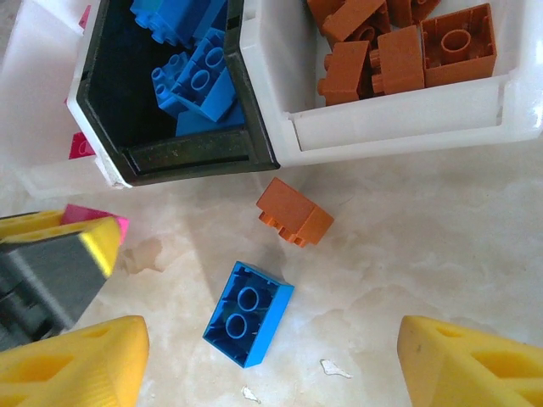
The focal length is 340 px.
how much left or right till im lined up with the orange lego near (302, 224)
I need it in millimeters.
For the orange lego near (302, 224): 15 millimeters right.
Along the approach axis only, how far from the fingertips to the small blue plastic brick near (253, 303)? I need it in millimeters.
The small blue plastic brick near (253, 303): 77 millimeters.
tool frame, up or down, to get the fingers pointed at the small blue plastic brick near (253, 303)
Go down.
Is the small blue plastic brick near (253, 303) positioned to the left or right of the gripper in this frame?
Should be left.
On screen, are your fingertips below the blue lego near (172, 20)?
Yes.
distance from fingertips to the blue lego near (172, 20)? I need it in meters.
That's about 0.224 meters.
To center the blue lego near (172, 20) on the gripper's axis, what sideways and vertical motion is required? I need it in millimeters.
Go 68 millimeters left and 89 millimeters up.
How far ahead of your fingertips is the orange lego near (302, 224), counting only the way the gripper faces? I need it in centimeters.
8.1 centimeters ahead.
